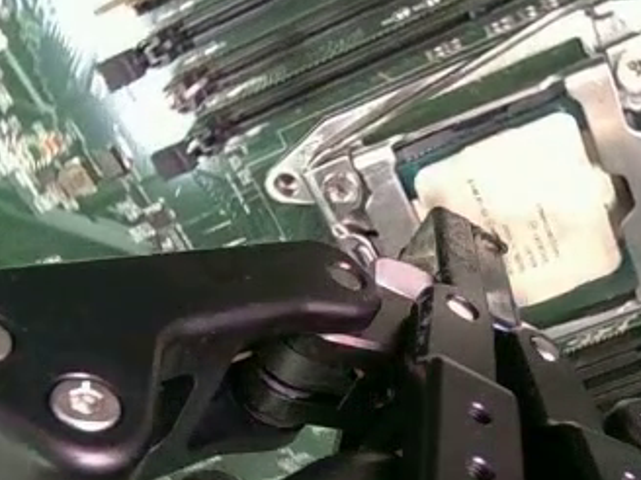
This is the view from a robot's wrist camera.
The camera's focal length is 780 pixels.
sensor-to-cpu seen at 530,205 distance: 178 millimetres
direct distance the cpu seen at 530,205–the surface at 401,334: 72 millimetres
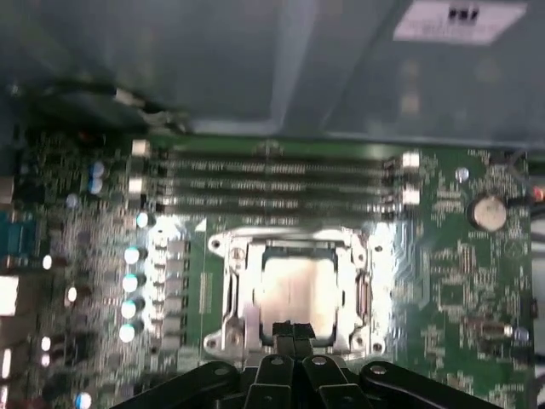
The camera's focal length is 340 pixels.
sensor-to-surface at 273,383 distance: 98 millimetres
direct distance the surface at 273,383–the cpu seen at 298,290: 91 millimetres
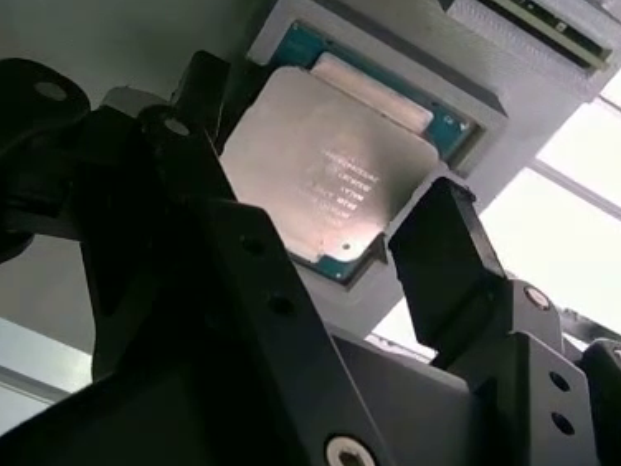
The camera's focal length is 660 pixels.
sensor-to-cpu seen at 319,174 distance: 148 millimetres
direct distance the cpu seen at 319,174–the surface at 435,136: 27 millimetres
